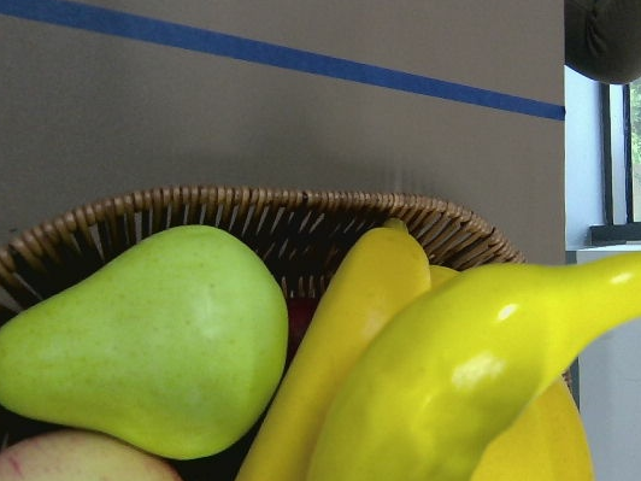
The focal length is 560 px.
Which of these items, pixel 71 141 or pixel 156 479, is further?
pixel 71 141

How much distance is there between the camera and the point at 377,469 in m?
0.12

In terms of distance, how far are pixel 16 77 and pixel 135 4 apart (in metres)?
0.06

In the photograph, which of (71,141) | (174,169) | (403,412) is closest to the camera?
(403,412)

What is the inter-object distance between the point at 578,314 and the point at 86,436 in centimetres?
15.4

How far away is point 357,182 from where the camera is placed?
0.29m

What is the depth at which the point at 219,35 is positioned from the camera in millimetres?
255

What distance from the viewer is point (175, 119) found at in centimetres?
24.4

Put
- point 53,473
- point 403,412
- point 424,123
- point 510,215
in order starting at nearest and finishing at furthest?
point 403,412 < point 53,473 < point 424,123 < point 510,215

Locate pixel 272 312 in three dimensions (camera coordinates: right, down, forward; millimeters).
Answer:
(-16, 25, 189)

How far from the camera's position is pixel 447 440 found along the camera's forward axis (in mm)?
125

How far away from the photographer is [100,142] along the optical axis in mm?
228

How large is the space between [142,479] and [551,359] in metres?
0.13

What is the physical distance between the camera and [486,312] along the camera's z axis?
0.415ft

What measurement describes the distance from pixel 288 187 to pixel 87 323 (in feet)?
0.41

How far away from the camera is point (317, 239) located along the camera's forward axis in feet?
0.80

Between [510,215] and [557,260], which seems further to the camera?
[557,260]

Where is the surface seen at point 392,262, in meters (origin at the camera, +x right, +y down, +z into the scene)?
(0.026, 0.008, 0.204)

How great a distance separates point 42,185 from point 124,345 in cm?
8.4

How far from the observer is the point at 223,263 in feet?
0.62

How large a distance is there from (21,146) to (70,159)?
0.059ft

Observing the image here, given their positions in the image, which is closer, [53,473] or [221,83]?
[53,473]

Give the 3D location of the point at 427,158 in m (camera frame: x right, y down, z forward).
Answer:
(0.061, -0.047, 0.317)
